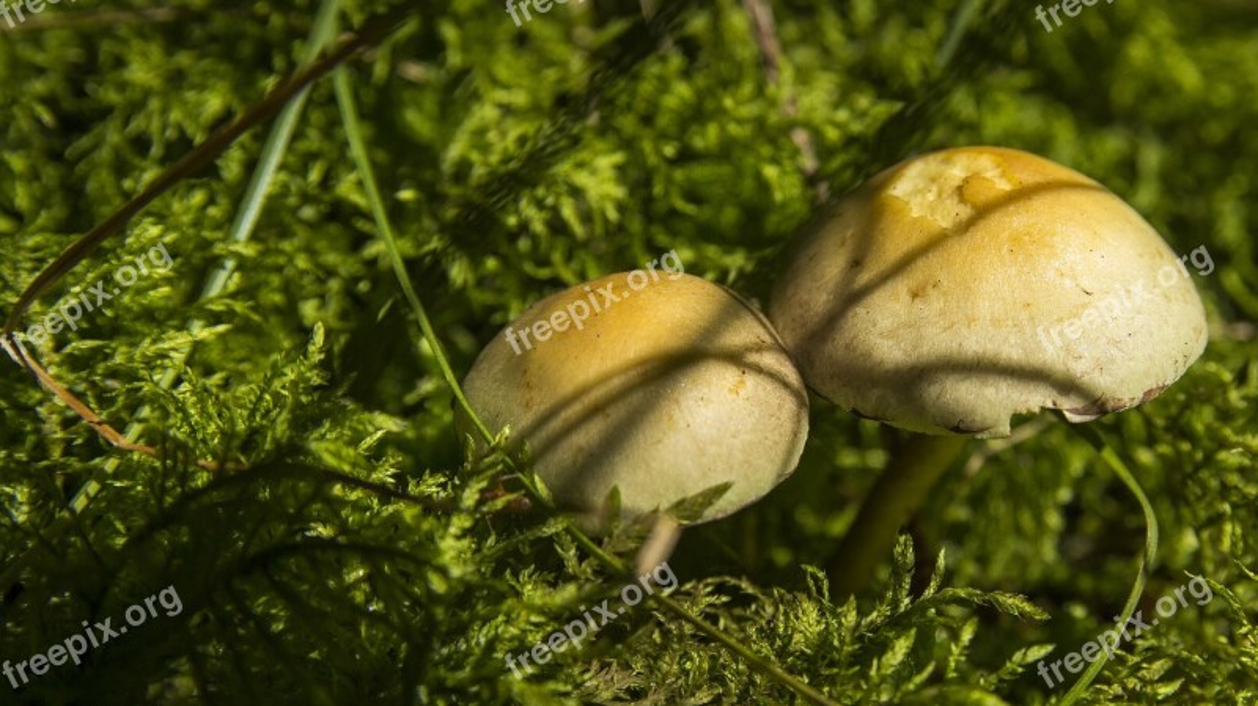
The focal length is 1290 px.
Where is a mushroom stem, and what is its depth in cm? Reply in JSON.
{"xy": [890, 508], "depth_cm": 11.4}
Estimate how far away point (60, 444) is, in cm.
10.3
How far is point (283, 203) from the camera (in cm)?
12.6
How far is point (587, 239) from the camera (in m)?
0.130
